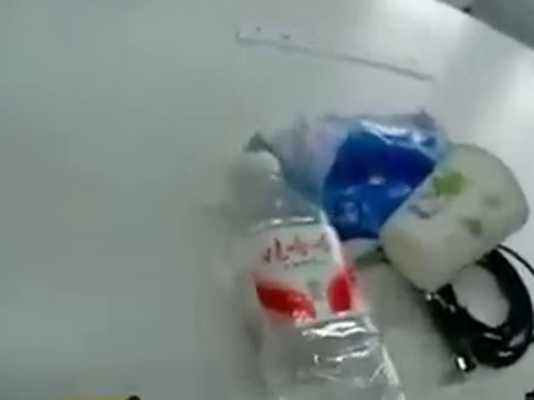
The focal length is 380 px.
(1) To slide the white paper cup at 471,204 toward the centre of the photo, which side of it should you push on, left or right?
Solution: Right
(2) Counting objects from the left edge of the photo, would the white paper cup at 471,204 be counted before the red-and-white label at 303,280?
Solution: No
